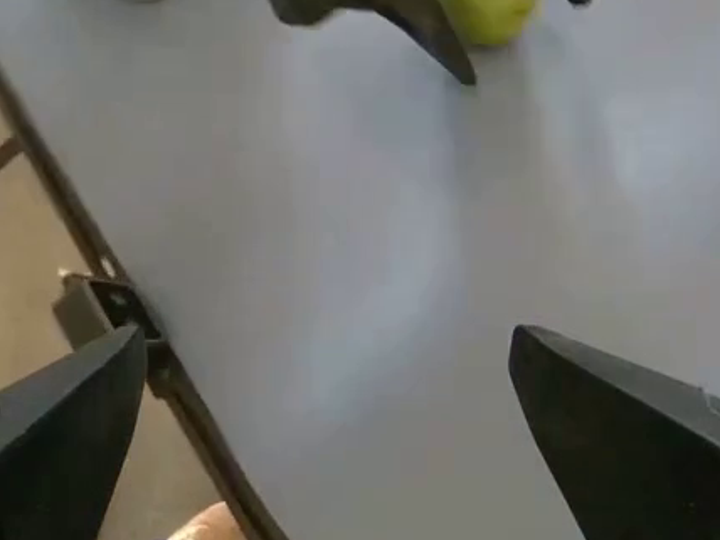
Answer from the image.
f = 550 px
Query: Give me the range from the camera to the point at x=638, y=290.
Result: Approximately 27.1 centimetres.
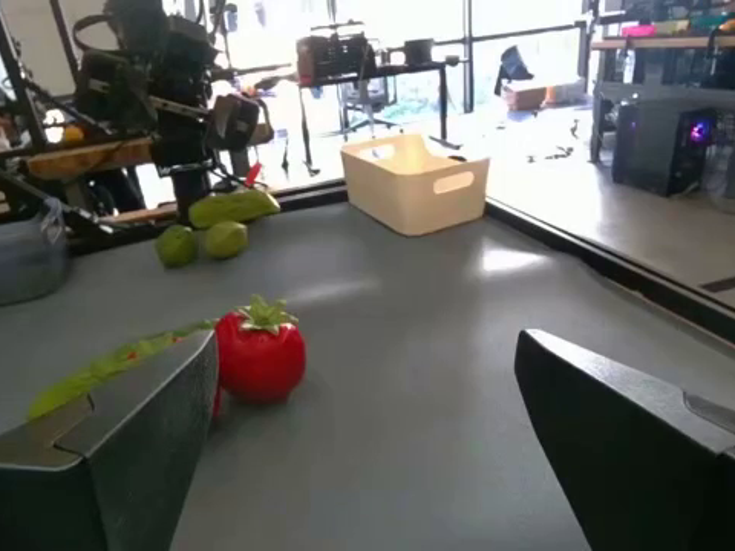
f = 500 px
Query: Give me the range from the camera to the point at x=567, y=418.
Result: Approximately 9.1 centimetres.
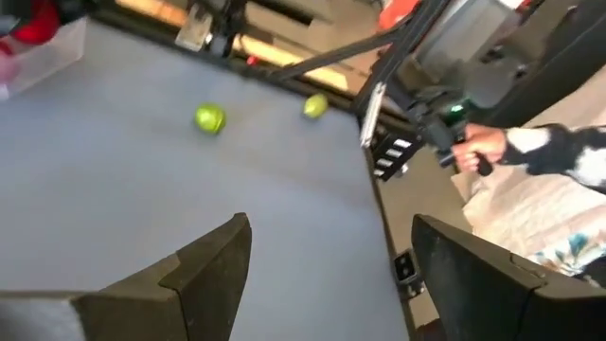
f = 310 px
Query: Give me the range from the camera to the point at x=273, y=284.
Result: Approximately 41.0 centimetres.
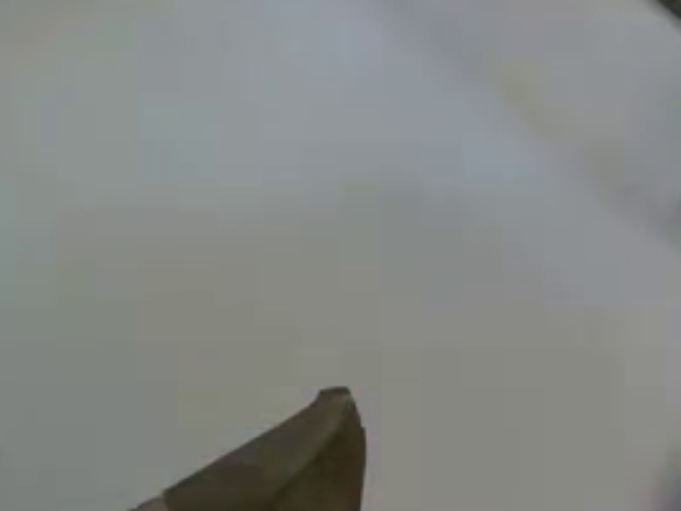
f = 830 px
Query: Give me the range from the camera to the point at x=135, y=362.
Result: Approximately 33.3 centimetres.
